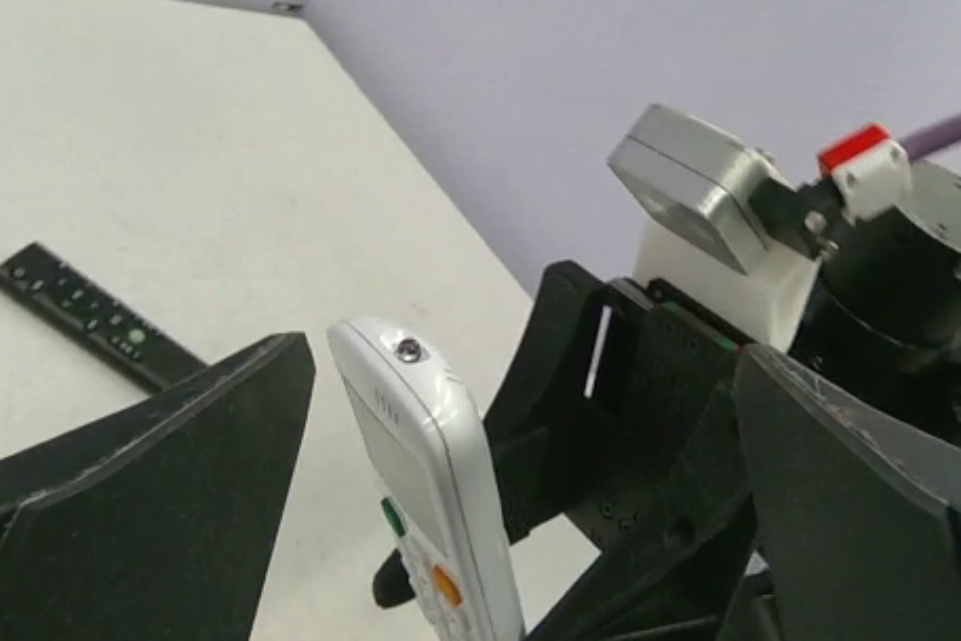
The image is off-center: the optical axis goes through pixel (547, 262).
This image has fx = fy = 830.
### Give me the signed offset of the black remote from the camera along each of the axes x right, y down, z forward, in centimetres.
[-28.9, 0.7, 46.2]

### Could you work out the 3D offset from the gripper's fingertips to the white oblong remote control? Three numbers please, in centimetres, along the camera axes: x right, y down, z forward.
[-2.1, 1.5, 1.9]

